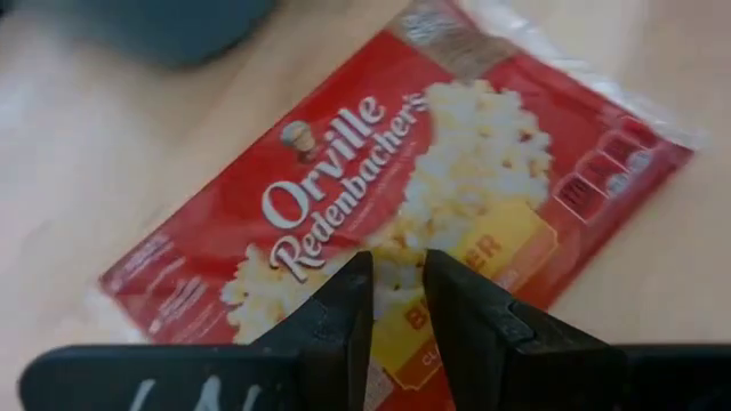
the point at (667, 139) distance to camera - 0.119 m
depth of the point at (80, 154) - 0.162 m
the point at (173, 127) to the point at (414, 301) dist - 0.125 m
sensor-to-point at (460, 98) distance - 0.133 m
